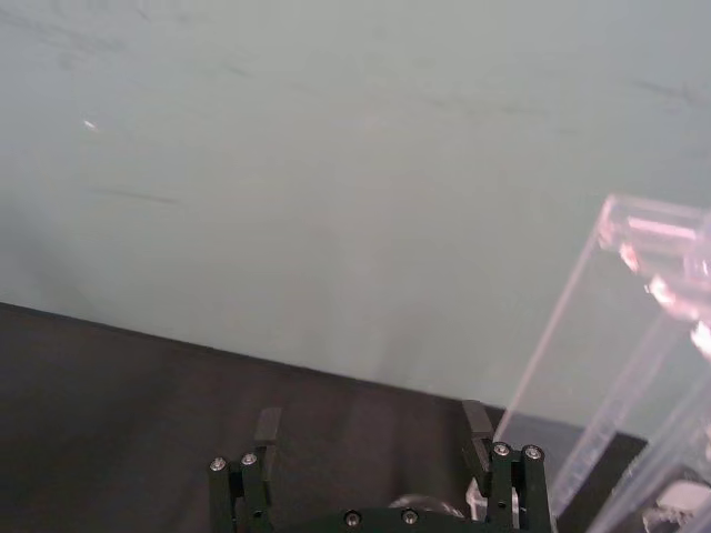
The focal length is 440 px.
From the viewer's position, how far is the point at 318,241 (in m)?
0.460

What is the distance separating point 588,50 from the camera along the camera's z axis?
310 mm

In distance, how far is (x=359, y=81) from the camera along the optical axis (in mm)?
354

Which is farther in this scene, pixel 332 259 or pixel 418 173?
pixel 332 259

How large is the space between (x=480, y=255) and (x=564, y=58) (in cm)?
18.4

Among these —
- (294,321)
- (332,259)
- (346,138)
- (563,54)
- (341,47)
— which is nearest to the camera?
(563,54)

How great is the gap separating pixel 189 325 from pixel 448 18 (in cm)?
47.6

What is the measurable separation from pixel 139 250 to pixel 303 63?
31.3 centimetres

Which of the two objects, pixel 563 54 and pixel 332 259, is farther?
pixel 332 259

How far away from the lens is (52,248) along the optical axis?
0.551 m

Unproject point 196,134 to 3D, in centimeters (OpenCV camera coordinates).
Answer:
(-14.9, -12.6, 41.3)

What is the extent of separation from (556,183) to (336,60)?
0.689 feet

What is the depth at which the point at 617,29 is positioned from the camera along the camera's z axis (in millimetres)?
301

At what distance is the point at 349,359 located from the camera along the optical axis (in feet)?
1.851

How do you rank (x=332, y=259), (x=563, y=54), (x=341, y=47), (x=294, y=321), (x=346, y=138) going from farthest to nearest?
(x=294, y=321), (x=332, y=259), (x=346, y=138), (x=341, y=47), (x=563, y=54)

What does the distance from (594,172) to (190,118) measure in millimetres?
358

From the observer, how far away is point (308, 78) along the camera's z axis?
360 mm

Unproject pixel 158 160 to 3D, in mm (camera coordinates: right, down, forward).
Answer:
(-197, -108, 440)

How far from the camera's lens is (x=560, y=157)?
0.357m

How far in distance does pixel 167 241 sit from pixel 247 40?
10.00 inches

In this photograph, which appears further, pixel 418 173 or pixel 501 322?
pixel 501 322

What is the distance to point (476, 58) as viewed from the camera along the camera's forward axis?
1.073 ft

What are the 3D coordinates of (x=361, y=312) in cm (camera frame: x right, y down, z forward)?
(0.9, 5.2, 51.0)
